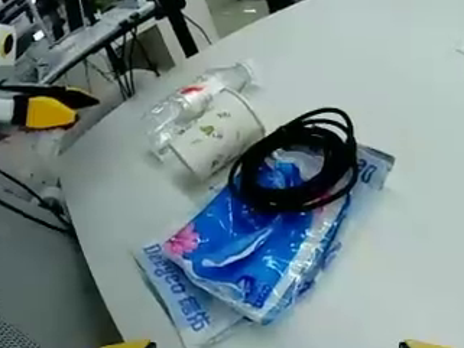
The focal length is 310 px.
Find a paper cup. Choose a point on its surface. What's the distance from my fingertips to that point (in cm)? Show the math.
Where the fingertips would meet: at (293, 334), depth ≈ 12.8 cm
Paper cup: at (230, 124), depth ≈ 28.0 cm
Ahead = object depth − fingertip depth = 28.0 − 12.8 = 15.2 cm
Right of the fingertips ≈ -4.7 cm
Down from the fingertips ≈ -13.6 cm
Straight-line distance = √(ahead² + right² + down²) = √(15.2² + (-4.7)² + (-13.6)²) = 20.9 cm
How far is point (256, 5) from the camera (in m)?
3.269
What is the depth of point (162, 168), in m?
0.345
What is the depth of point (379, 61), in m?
0.379
